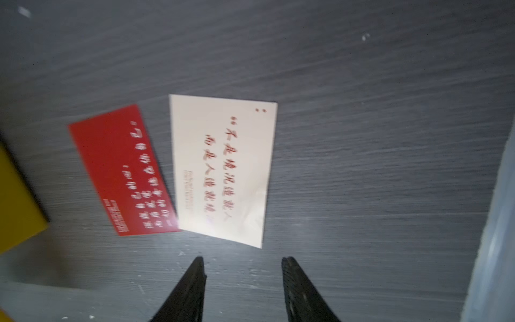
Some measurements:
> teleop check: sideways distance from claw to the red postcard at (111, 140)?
left by 15.2 cm
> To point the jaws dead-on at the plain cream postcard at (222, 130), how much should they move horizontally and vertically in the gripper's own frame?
left by 2.5 cm / up by 3.8 cm
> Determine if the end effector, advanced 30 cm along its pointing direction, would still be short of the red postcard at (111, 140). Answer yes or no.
no
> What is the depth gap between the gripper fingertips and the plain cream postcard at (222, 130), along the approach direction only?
10.0 cm
